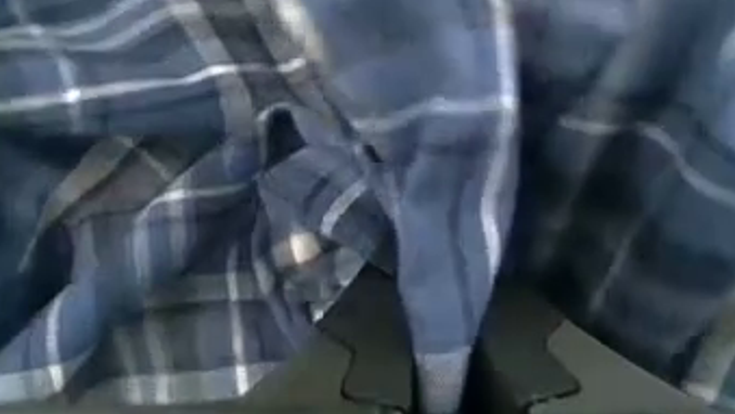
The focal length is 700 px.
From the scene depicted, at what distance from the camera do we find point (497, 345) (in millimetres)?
71

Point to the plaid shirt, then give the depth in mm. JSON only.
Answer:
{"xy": [439, 315], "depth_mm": 77}

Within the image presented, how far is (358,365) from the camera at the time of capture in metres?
0.07

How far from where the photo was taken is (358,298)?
0.08m

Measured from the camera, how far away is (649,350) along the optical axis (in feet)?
0.35

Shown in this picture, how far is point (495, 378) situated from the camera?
6.8 cm

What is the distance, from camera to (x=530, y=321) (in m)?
0.07

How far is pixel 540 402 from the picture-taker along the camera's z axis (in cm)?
6.0
